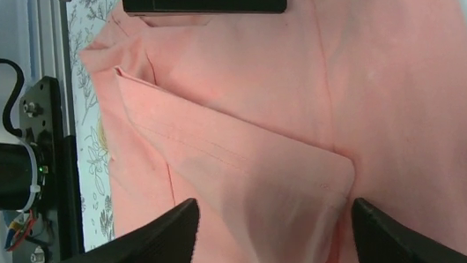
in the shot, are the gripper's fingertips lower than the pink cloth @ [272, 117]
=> yes
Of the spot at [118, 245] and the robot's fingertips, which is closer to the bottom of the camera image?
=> the spot at [118, 245]
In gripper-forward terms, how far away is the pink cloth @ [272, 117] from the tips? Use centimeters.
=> ~5.5 cm
